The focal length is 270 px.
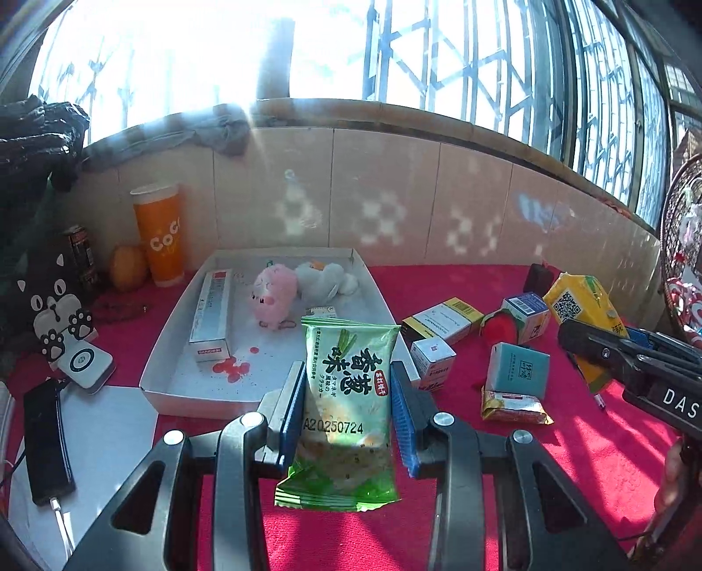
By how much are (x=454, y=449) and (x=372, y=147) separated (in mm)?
455

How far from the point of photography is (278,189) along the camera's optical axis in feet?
1.36

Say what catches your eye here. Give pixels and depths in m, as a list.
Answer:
- long red-and-white box [213, 314]: 0.292 m
- pink plush pig [272, 299]: 0.305 m
- green cracker packet [345, 409]: 0.104 m
- white tray [184, 378]: 0.240 m
- grey-white plush toy [327, 279]: 0.342 m
- teal box [518, 369]: 0.230 m

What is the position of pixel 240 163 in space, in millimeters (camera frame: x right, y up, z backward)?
(-174, 218, -375)

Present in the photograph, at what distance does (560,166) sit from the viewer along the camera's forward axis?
1.743 feet

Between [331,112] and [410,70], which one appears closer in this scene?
[331,112]

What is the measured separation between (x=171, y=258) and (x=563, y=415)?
593 millimetres

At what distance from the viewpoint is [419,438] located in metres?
0.07

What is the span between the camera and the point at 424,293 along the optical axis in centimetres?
43.6

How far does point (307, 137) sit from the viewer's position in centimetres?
37.8

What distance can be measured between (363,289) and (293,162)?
9.25 inches

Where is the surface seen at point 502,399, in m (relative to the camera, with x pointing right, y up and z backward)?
(0.152, -0.099, -0.220)

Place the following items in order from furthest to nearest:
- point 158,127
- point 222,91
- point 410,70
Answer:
point 410,70, point 222,91, point 158,127

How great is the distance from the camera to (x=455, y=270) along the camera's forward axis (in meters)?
0.53

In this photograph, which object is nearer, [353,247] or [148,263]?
[148,263]

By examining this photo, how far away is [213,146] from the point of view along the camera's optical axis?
1.110 ft

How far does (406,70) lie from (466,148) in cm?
32.9

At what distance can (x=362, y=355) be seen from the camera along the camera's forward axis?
0.12 m
